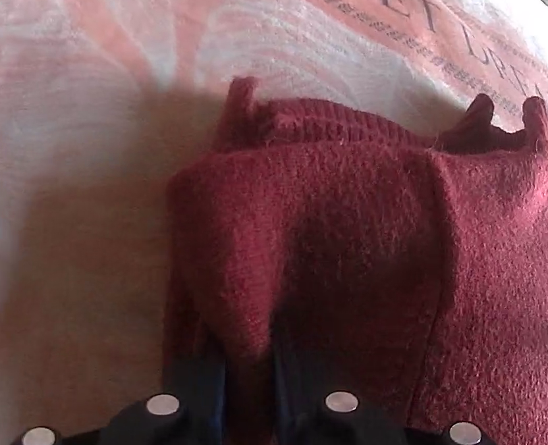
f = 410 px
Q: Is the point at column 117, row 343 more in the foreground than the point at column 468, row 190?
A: yes
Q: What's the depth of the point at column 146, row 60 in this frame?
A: 16.2 cm
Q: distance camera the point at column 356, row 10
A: 23.9 cm
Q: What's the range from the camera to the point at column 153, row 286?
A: 13.7 cm
